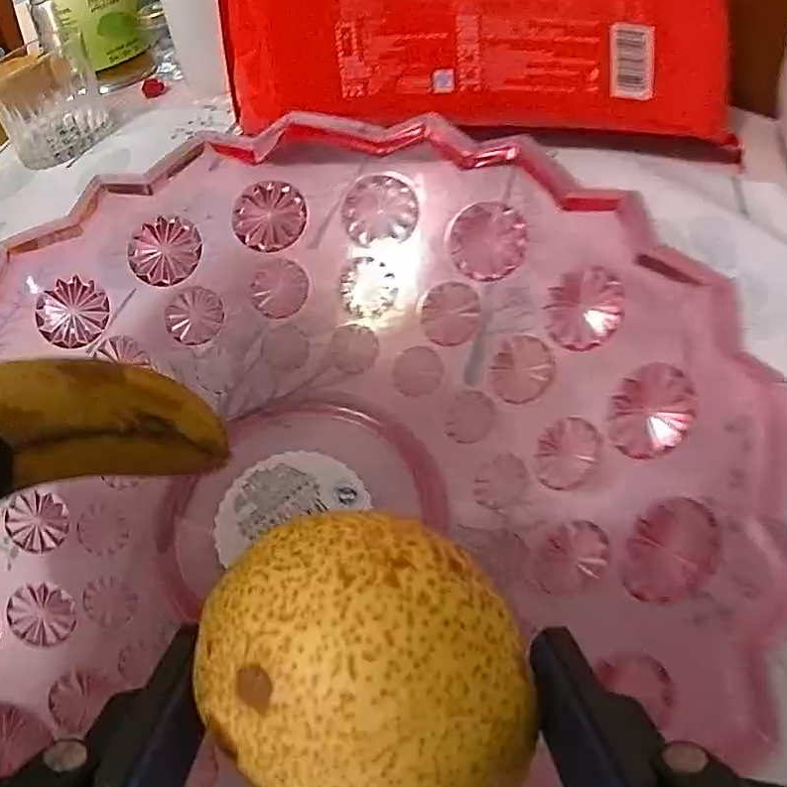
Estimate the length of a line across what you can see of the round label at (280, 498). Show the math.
Real size ≈ 5.0 cm
Endpoints: (214, 526), (350, 469)
Size in the image = sqrt((350 - 214)^2 + (526 - 469)^2) = 147 px
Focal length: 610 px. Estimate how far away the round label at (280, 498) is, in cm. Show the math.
Distance = focal length * real size / size in the image = 610 * 5.0 / 147 = 20.7 cm
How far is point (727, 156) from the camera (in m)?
0.291
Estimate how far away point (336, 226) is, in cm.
21.9
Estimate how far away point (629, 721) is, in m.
0.081
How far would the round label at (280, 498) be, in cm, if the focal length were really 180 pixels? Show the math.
Distance = focal length * real size / size in the image = 180 * 5.0 / 147 = 6.1 cm
